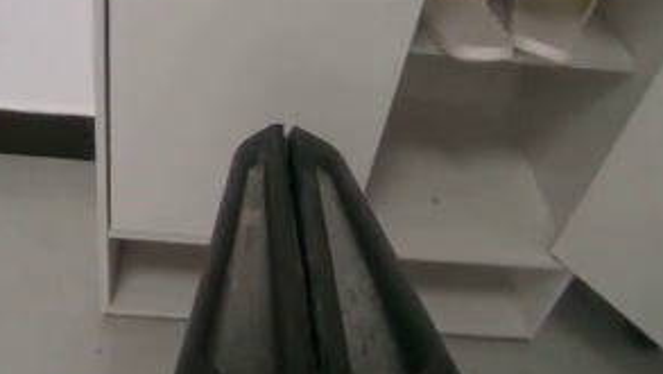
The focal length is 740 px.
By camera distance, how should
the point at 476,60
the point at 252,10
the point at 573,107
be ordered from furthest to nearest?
1. the point at 573,107
2. the point at 476,60
3. the point at 252,10

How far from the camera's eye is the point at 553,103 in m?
0.92

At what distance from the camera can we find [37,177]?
0.96 m

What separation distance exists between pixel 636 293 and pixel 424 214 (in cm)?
22.6

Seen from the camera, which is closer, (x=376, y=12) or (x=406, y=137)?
(x=376, y=12)

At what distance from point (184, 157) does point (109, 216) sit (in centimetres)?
10.7

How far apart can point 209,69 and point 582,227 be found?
432 millimetres

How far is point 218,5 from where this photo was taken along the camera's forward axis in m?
0.57

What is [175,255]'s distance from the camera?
0.88 m

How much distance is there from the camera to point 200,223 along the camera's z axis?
72.9cm

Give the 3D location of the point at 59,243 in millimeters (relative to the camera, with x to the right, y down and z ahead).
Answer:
(-341, 71, 901)

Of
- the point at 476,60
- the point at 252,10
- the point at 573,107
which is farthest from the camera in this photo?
the point at 573,107

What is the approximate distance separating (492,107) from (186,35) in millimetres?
550

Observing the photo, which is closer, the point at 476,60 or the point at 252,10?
the point at 252,10

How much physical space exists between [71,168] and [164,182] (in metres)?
0.35

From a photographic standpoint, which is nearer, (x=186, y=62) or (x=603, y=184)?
(x=186, y=62)

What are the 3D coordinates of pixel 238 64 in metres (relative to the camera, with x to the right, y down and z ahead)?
(-0.078, -0.101, 0.611)

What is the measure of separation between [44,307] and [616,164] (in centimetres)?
62.7

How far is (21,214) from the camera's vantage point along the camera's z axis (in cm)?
91.6

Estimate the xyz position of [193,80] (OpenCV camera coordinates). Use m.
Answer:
(-0.116, -0.089, 0.614)

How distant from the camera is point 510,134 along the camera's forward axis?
999 mm

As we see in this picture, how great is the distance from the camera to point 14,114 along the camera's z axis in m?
0.94

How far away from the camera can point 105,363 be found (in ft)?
2.63
